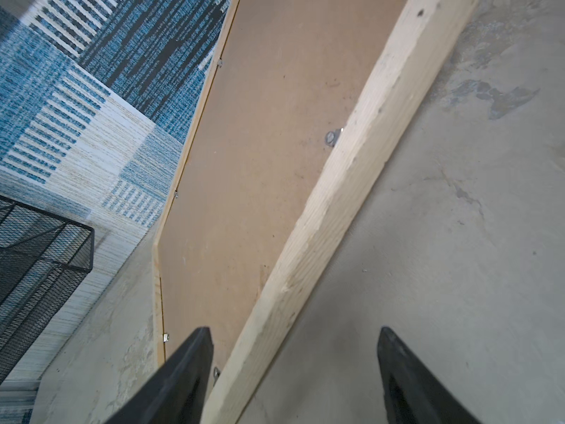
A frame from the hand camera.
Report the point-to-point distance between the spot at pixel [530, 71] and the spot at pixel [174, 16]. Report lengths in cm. 54.2 cm
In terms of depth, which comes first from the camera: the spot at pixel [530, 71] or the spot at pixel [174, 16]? the spot at pixel [530, 71]
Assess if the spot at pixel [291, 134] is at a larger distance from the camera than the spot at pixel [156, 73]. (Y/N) N
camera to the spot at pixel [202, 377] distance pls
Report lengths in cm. 9.0 cm
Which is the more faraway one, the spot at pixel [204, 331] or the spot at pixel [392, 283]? the spot at pixel [392, 283]
